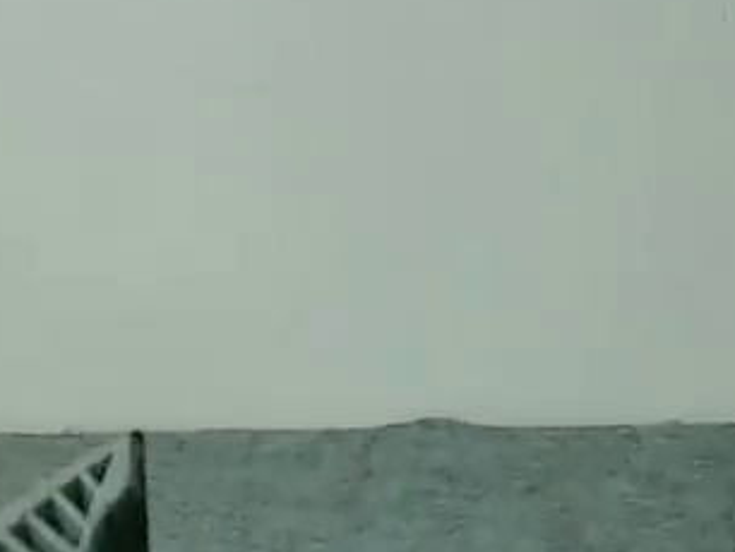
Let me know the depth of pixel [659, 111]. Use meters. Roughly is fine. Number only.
0.46
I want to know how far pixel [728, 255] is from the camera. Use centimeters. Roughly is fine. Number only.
48
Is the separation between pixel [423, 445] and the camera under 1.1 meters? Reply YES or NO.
YES.
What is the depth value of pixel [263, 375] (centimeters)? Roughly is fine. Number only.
53
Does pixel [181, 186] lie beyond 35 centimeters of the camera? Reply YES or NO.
YES.
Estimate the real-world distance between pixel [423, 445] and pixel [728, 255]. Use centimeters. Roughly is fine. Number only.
16
